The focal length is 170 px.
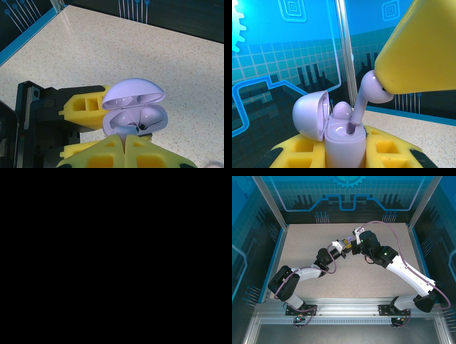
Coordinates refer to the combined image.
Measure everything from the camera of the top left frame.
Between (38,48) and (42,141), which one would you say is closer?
(42,141)

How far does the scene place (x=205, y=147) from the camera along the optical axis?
378 millimetres

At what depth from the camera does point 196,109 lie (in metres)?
0.429

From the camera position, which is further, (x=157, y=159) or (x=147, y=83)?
(x=147, y=83)

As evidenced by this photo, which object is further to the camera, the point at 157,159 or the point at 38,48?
the point at 38,48

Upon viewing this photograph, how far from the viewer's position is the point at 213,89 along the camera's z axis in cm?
45.1

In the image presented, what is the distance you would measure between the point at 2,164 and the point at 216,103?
46.5 cm

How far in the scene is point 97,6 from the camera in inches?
27.85

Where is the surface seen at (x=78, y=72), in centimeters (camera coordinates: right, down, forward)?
(-10.4, -3.5, 55.4)

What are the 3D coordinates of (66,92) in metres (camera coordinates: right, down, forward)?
(-0.036, 0.007, 0.141)

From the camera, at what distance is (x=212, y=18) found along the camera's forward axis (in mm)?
489

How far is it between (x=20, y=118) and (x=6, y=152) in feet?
0.122

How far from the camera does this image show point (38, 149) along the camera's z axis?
129 mm

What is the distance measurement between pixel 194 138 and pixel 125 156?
15.16 inches

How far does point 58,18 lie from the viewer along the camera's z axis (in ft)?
2.410

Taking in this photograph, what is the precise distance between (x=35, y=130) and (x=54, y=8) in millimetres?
797

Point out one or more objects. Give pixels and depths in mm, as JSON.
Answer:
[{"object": "held earbud", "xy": [126, 130], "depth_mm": 95}, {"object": "case", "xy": [135, 118], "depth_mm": 124}]

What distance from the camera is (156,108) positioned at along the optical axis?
0.127 metres
